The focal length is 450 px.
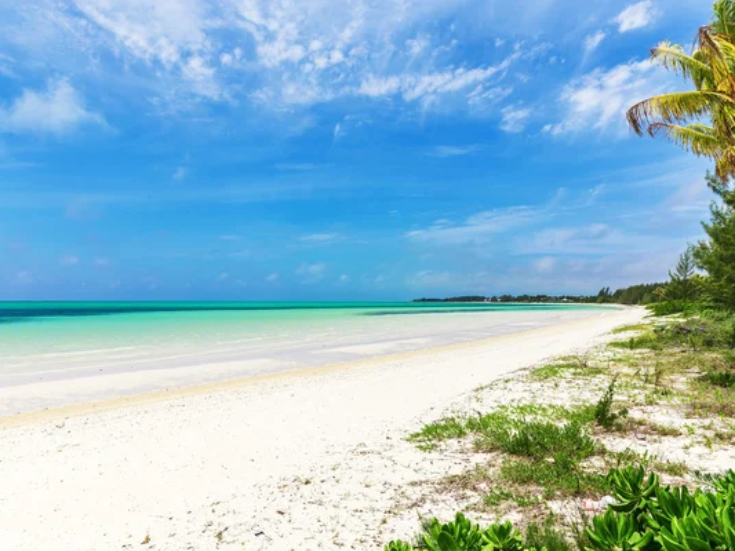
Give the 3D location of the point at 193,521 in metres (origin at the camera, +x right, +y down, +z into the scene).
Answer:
(-1.77, 2.52, 4.68)

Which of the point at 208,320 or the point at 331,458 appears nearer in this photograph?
the point at 331,458

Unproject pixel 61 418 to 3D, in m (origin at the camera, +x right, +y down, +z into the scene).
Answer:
(-6.67, 3.12, 10.07)

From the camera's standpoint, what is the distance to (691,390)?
377 inches

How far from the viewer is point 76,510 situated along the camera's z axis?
5.17m

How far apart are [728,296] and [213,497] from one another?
1961 centimetres

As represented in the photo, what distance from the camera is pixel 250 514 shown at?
4713 millimetres

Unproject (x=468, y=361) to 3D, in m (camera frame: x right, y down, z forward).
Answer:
(3.85, 3.30, 17.22)

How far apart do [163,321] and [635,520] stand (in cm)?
5236

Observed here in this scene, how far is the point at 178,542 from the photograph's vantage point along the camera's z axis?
425cm

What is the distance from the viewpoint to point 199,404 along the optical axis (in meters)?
10.9

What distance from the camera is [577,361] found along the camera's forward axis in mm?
14767

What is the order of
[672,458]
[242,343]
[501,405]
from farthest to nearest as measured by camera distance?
[242,343], [501,405], [672,458]

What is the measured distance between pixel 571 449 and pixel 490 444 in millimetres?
1074

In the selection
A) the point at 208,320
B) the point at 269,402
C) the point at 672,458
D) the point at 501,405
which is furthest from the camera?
the point at 208,320

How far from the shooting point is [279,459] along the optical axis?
655 centimetres

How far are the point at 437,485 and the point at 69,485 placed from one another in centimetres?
473

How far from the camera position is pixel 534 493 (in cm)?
473

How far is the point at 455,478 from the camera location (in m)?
5.31

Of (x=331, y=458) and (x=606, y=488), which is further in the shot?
(x=331, y=458)

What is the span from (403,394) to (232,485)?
6.01m

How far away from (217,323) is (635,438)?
44.1 m

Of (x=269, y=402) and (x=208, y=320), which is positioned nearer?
(x=269, y=402)
